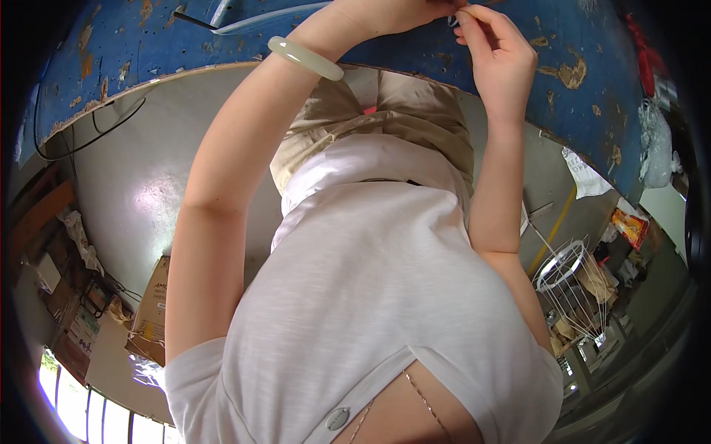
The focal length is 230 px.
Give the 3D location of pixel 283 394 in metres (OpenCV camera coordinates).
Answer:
(-0.041, 0.094, 0.097)

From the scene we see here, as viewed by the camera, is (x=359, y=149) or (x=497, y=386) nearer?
(x=497, y=386)

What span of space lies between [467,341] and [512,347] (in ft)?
0.135

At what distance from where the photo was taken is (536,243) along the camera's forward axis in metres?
1.486

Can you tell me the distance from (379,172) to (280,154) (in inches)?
7.33

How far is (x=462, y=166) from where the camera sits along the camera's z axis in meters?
0.338

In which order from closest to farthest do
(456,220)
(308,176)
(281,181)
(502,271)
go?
1. (502,271)
2. (456,220)
3. (308,176)
4. (281,181)

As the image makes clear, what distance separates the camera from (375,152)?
28.3 centimetres

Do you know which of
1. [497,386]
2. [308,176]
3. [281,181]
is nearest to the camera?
[497,386]

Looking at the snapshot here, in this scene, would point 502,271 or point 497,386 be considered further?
point 502,271

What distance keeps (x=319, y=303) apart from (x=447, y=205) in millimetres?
179

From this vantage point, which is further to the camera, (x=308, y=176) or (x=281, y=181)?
(x=281, y=181)

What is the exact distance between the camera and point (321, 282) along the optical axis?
140mm

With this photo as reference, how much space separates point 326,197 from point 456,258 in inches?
5.91

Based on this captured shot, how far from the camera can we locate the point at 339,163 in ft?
0.950

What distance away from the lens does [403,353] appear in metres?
0.121

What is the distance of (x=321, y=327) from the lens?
0.409 feet

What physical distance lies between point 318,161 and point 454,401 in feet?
1.001

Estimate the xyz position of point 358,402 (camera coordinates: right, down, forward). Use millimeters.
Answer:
(2, 102, 103)

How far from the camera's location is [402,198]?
0.698 ft

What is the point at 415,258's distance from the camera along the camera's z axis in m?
0.175

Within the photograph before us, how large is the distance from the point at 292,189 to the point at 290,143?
0.087 m

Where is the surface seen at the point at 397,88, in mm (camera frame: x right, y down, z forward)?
(75, -246, 347)
